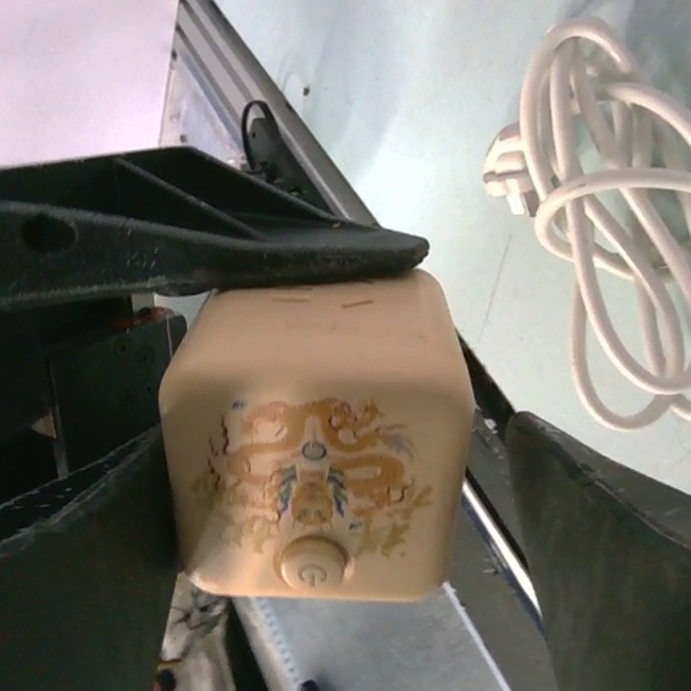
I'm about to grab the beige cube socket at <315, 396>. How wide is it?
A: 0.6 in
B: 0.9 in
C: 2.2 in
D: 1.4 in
C

